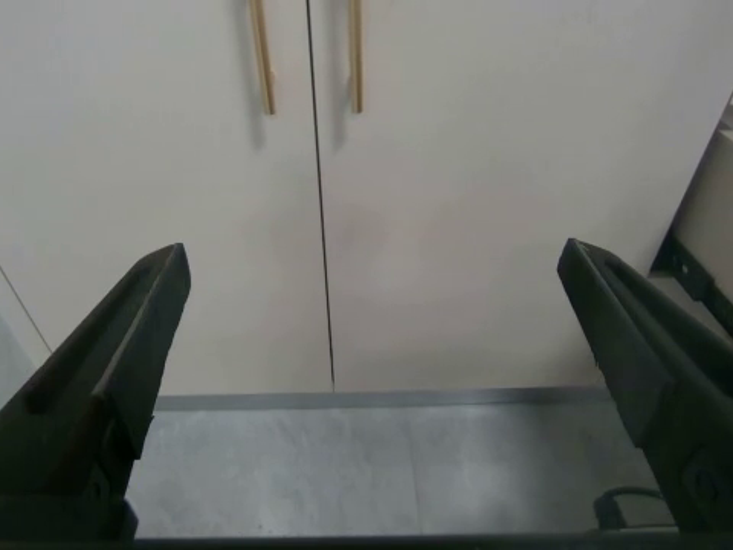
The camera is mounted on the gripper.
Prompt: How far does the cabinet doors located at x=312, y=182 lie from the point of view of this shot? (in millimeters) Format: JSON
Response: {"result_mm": 548}

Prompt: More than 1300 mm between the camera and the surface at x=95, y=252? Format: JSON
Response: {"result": false}

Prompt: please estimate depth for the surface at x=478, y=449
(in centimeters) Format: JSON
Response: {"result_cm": 82.9}

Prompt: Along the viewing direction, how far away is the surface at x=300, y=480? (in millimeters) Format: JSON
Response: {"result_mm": 785}

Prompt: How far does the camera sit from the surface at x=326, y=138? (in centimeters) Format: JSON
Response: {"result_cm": 51.6}

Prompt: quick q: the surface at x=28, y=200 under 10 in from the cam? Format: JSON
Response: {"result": false}

